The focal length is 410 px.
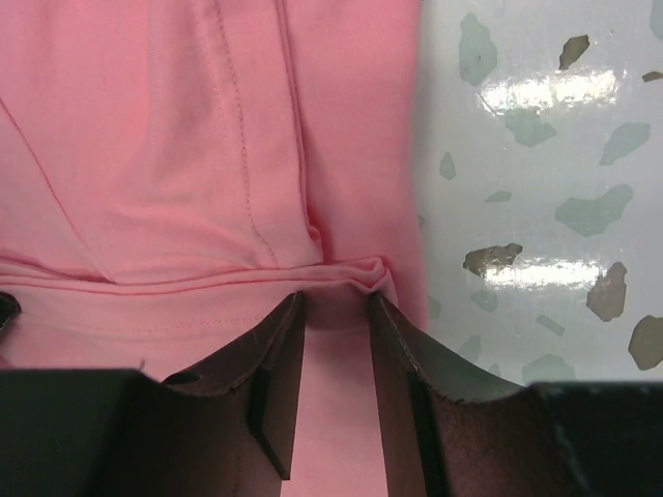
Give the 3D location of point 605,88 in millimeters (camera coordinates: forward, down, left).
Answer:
(119, -49, -78)

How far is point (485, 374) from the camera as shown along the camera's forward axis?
7.8 centimetres

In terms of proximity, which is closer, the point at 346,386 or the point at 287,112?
the point at 287,112

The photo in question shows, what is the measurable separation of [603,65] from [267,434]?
0.133m

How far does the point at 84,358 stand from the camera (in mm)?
187

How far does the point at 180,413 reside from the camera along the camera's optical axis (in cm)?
4.4

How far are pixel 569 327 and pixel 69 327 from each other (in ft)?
0.676

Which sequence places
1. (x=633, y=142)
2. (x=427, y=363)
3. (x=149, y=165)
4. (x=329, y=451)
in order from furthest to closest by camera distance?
(x=329, y=451) → (x=149, y=165) → (x=633, y=142) → (x=427, y=363)

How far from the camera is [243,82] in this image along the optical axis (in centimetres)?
13.2

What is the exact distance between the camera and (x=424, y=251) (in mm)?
145

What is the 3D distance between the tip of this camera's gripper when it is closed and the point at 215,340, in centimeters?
5.3

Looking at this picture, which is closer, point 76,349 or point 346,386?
point 346,386

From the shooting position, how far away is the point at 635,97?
0.118 meters

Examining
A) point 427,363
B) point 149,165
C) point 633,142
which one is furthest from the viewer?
point 149,165

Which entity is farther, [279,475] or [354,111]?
[354,111]

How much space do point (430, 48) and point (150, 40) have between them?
0.296ft

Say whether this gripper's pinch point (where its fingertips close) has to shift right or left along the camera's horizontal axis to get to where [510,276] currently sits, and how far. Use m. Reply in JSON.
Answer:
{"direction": "right", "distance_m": 0.061}

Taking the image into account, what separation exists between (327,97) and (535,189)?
0.073 meters

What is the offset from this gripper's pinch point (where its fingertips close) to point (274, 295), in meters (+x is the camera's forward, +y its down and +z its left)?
(0.002, -0.003, 0.023)

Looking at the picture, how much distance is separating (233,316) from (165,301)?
0.028 meters

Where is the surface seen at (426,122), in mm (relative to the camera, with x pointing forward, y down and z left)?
(132, -43, -28)

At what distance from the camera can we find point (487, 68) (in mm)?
124

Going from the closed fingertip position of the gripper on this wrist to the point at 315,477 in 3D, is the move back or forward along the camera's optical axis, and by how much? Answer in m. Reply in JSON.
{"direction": "forward", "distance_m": 0.026}

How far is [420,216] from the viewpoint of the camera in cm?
14.2

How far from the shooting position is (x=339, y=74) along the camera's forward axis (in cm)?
12.6

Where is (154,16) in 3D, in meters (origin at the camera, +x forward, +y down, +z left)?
(0.130, -0.077, 0.060)

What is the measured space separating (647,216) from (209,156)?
14.4cm
